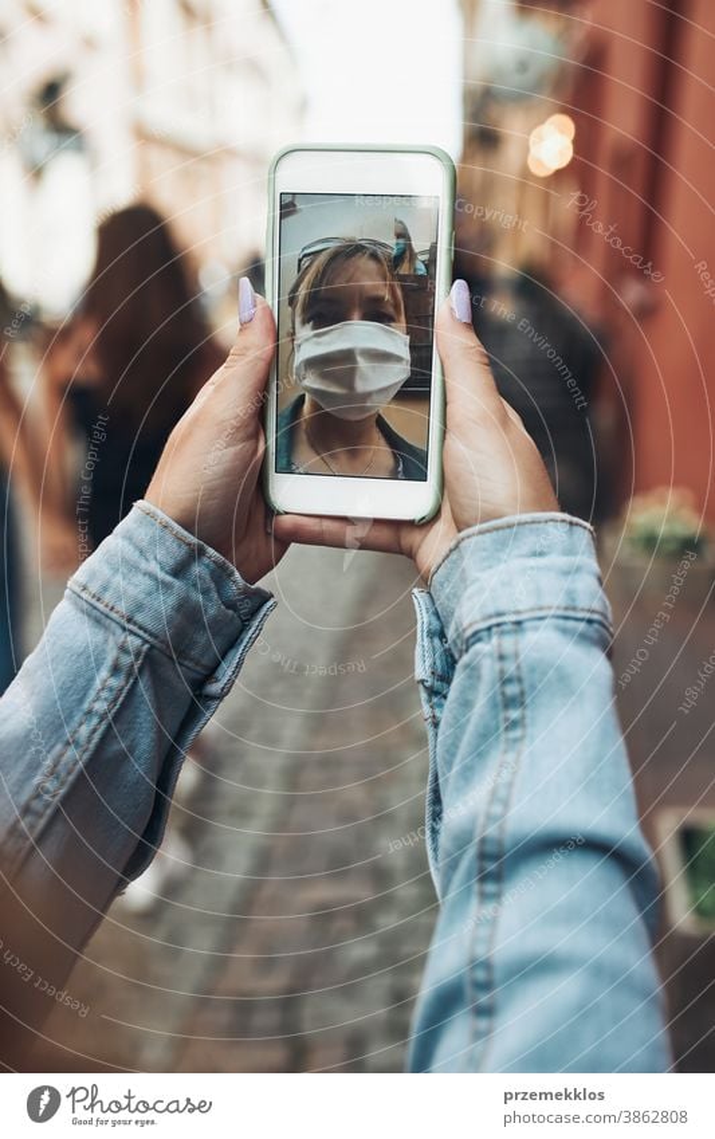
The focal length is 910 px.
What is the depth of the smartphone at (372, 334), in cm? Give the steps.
Opposite edges: (363, 145), (349, 519)
Real size across the view: about 15.4 cm
Size in the image = sqrt((363 - 349)^2 + (519 - 145)^2) = 374 px
Distance = focal length * real size / size in the image = 910 * 15.4 / 374 = 37.5 cm
